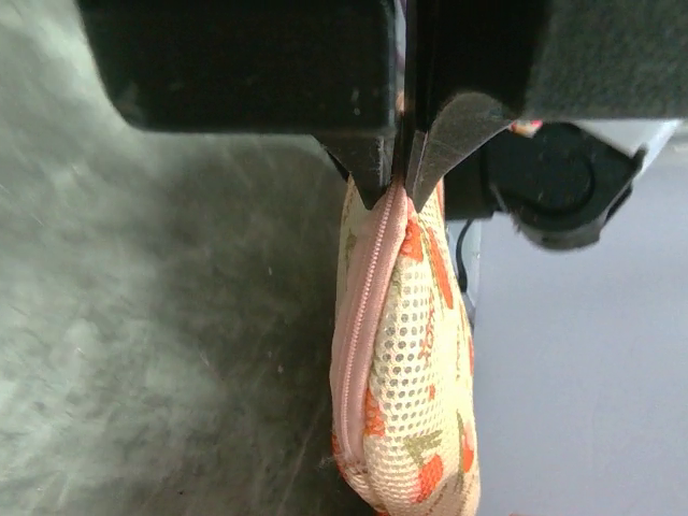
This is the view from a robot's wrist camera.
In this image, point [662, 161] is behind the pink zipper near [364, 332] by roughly 46.1 cm.
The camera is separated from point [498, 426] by 51.2 cm.
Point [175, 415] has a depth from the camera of 15.8 cm.
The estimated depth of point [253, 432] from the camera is 19.5 cm.
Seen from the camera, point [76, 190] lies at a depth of 13.0 cm.
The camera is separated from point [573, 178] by 26.1 cm.
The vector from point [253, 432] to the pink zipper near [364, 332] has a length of 10.3 cm.
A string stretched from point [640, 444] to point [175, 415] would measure 47.6 cm.
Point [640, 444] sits 44.7 cm from the camera.
